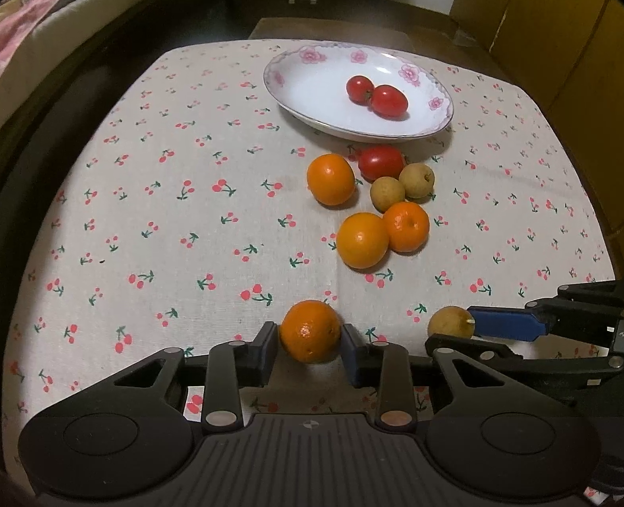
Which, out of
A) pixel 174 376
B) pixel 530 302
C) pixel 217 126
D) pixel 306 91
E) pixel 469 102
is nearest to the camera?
pixel 174 376

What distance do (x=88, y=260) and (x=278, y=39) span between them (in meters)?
0.373

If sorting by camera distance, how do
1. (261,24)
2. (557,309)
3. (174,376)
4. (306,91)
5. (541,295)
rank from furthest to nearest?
1. (261,24)
2. (306,91)
3. (541,295)
4. (557,309)
5. (174,376)

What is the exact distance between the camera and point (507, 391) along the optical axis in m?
0.060

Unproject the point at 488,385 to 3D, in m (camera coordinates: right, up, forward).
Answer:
(0.054, -0.039, 0.072)

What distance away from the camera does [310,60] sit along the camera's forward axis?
0.936 ft

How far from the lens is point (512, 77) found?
73.5cm

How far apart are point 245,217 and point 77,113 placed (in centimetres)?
26.0

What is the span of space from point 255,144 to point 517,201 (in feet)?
0.826

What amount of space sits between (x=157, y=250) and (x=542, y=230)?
335 millimetres

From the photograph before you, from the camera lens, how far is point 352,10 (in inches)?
30.83

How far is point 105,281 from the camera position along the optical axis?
17.2 centimetres

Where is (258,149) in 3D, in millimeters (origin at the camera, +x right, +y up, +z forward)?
(-44, 86, 235)

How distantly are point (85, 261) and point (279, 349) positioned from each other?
0.526 ft

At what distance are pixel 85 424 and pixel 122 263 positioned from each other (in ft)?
0.528

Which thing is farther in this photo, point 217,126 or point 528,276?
point 217,126

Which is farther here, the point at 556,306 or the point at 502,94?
the point at 502,94

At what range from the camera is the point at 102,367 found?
0.478ft

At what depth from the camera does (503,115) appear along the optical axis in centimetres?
30.6

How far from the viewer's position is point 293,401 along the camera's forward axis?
153 millimetres

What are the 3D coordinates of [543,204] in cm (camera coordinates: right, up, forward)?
(24.4, 5.4, 24.0)

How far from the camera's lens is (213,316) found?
17.2 cm

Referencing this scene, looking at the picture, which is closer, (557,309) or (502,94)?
(557,309)
